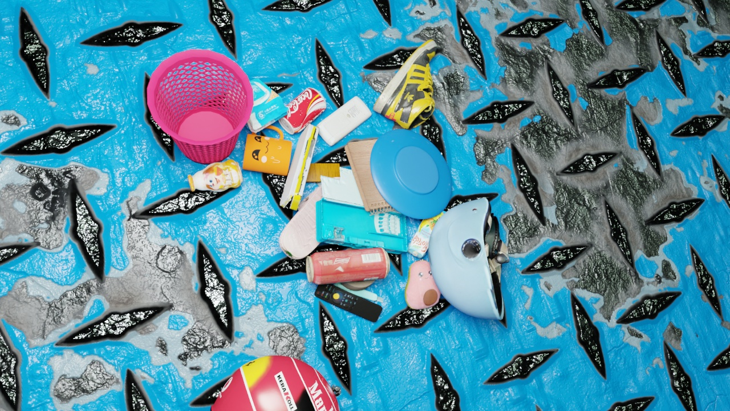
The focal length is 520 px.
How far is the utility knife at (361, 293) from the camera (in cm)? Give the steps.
Edges: (336, 283), (382, 301)
Real span across the view ≈ 11.0 cm
Span in pixels = sqrt((382 - 336)^2 + (301 - 283)^2) = 49 px
Depth = focal length * real span / span in pixels = 520 * 11.0 / 49 = 116.7 cm
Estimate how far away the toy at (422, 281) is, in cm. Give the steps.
Edges: (422, 259), (422, 308)
Real span across the view ≈ 11.1 cm
Span in pixels = 308 - 259 = 49 px
Depth = focal length * real span / span in pixels = 520 * 11.1 / 49 = 117.8 cm
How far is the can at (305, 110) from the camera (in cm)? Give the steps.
Edges: (283, 127), (320, 93)
Real span across the view ≈ 11.6 cm
Span in pixels = sqrt((320 - 283)^2 + (127 - 93)^2) = 50 px
Depth = focal length * real span / span in pixels = 520 * 11.6 / 50 = 120.6 cm
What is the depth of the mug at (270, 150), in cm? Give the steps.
Edges: (269, 125), (269, 173)
Real span across the view ≈ 10.6 cm
Span in pixels = 173 - 125 = 48 px
Depth = focal length * real span / span in pixels = 520 * 10.6 / 48 = 114.8 cm
